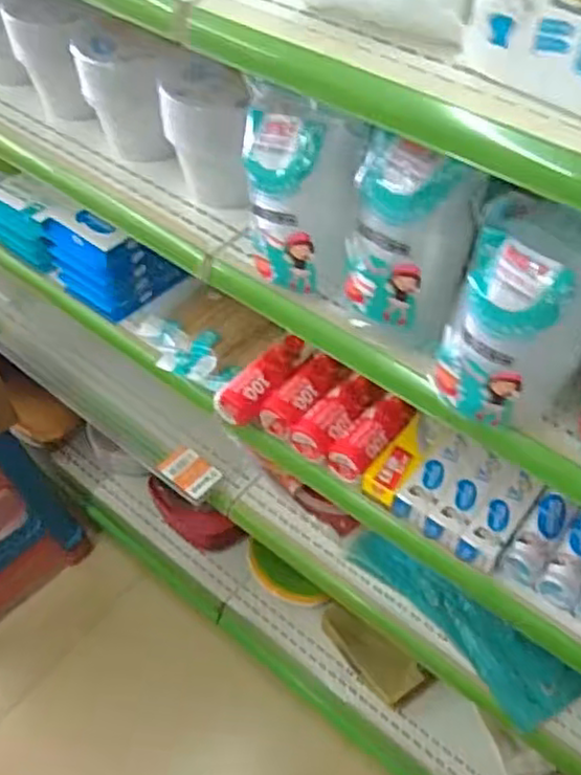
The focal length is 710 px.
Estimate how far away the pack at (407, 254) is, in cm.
68.7
